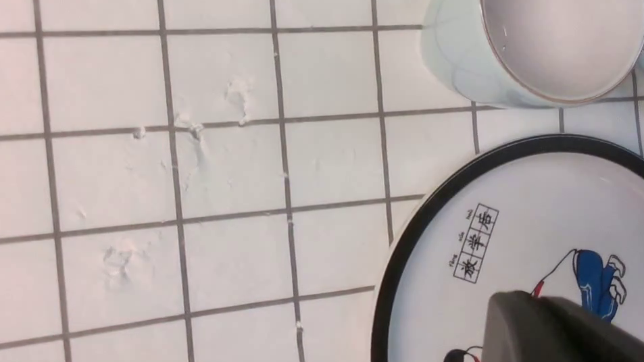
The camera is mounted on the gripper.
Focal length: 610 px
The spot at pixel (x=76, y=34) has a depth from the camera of 24.0 centimeters.
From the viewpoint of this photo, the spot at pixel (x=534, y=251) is 29.9 centimeters away.
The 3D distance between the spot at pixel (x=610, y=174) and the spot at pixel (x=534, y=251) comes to 5.2 centimeters.
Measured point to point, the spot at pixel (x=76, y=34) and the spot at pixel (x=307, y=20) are 9.6 centimeters apart.
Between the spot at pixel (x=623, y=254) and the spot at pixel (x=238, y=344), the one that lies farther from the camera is the spot at pixel (x=623, y=254).
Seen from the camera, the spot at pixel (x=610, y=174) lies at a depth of 29.8 centimeters.
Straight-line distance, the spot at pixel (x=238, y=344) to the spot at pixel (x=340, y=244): 6.2 centimeters.
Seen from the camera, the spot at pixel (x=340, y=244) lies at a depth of 27.4 centimeters.
